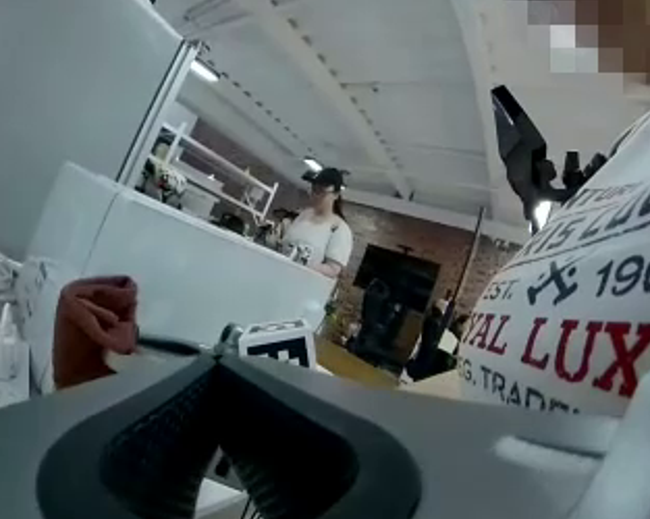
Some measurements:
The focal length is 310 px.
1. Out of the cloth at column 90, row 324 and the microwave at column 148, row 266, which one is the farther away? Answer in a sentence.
I'd go with the microwave.
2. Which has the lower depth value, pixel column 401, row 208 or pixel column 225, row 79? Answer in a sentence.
Pixel column 225, row 79 is in front.
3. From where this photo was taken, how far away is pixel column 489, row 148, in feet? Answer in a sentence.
The camera is 10.3ft from pixel column 489, row 148.
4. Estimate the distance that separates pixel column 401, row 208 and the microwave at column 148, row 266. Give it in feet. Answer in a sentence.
It comes to 16.4ft.
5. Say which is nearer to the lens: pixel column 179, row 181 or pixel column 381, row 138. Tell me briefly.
Going with pixel column 179, row 181.
